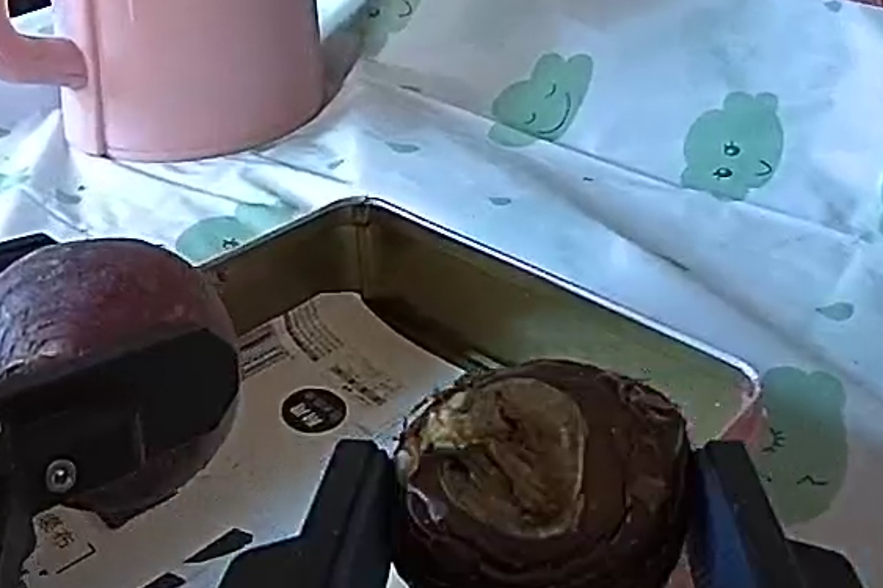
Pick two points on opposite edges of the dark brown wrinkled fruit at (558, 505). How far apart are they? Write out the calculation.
Physical size ≈ 3.3 cm
Endpoints: (404, 502), (686, 508)
Apparent size = sqrt((686 - 404)^2 + (508 - 502)^2) = 282 px
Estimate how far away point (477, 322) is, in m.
0.300
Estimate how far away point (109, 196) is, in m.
0.394
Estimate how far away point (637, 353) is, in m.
0.255
